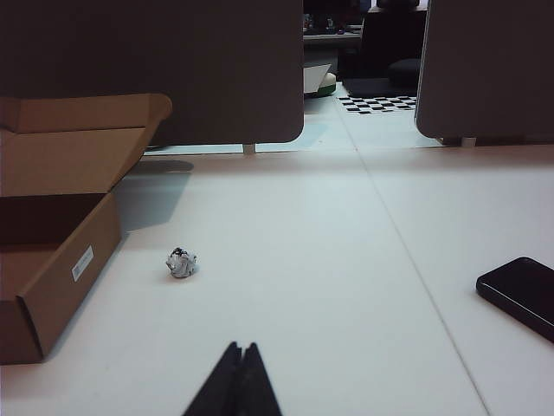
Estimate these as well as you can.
### Give me the depth of the point at <357, 116>. I need it in cm.
Its depth is about 94.9cm.

### Please report the distance between the lens and the dark phone-like slab located at <519, 295>. I need it in cm.
Looks like 34.2cm.

### What depth would a depth sensor at the camera report for the box wall located at <69, 277>, in cm?
34.4cm, roughly.

### Range to the point at <255, 232>, in cm?
Close to 47.5cm.

### What distance is the point at <388, 330> from the camera at, in cm?
The depth is 32.5cm.

### Estimate how far from the lens the point at <331, 218> is. I need it in cm.
Maybe 49.9cm.

### Which has more distance from the camera: the point at <518, 193> or the point at <305, 350>?
The point at <518, 193>.

### camera to the point at <456, 237> distance pls
I need it in cm.
Estimated at 45.2cm.

